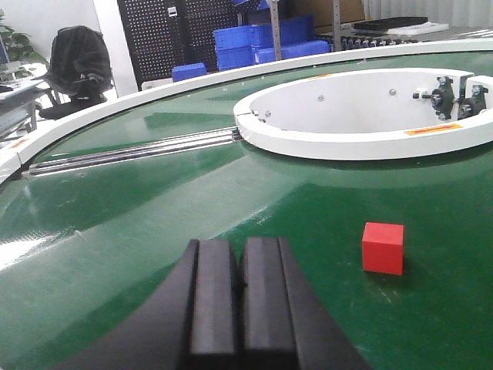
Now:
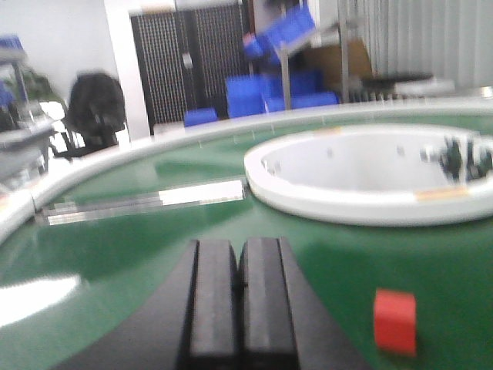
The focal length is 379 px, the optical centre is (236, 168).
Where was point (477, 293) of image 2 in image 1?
[465, 218]
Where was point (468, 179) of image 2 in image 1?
[460, 117]
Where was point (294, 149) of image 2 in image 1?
[284, 95]
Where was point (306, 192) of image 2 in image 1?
[295, 133]
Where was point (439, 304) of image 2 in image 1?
[426, 230]
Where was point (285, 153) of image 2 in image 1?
[275, 99]
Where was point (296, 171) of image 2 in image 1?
[287, 118]
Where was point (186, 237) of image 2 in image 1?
[177, 183]
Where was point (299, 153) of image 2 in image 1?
[289, 99]
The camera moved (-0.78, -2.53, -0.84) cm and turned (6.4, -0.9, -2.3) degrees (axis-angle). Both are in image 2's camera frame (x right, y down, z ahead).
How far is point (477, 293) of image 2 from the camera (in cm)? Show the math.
In image 1: (465, 218)
Lens distortion: small
With the camera's turn undone = (465, 218) rotated by (-6.4, 0.9, 2.3) degrees = (475, 272)
Disparity in y = 272 - 293 = -21 px
Pixels from centre = 272 - 168 = 104 px
Depth = (focal length × move down - pixels from centre × move ahead) / disparity = (379 × (-2.53) - 104 × (-0.84)) / (-21) = (-958.87 - (-87.36)) / (-21) = -871.51 / (-21) = 41.5 cm
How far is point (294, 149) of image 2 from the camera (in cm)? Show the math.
In image 1: (284, 95)
Lens distortion: small
With the camera's turn undone = (284, 95) rotated by (-6.4, 0.9, 2.3) degrees = (291, 140)
Disparity in y = 140 - 149 = -9 px, too small to triangulate
Depth ≈ 114.3 cm
